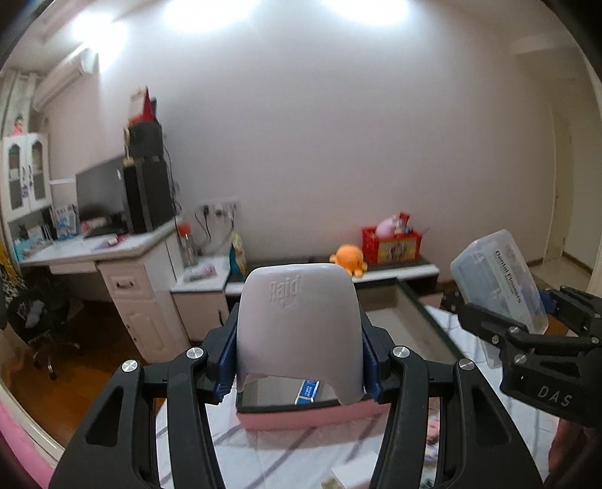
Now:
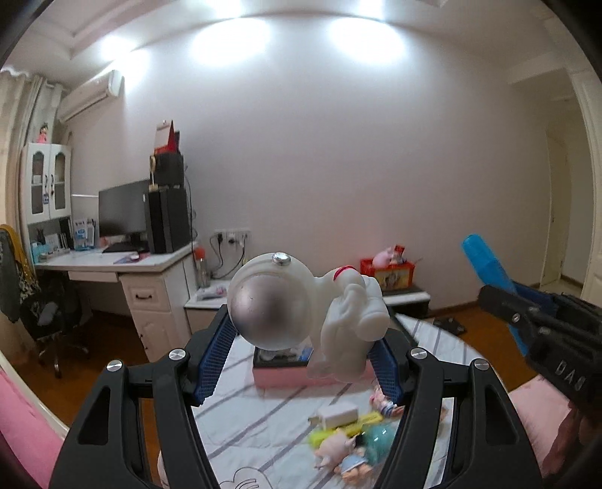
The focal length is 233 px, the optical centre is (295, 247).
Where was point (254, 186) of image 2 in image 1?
[242, 152]
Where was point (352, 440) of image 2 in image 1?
out of view
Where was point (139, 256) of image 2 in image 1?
[118, 239]
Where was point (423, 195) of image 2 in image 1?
[428, 159]
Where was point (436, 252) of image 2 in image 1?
[442, 222]
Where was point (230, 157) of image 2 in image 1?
[214, 122]
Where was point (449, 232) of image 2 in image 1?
[456, 200]
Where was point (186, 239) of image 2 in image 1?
[168, 216]
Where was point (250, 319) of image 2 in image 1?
moved
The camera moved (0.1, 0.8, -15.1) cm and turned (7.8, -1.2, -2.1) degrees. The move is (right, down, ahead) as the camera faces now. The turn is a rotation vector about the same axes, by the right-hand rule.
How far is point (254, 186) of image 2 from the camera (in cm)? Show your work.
In image 1: (242, 152)
Lens distortion: too large to triangulate
Depth ≈ 142.2 cm
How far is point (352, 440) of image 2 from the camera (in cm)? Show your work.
In image 1: out of view, so can't triangulate
Depth ≈ 19.1 cm
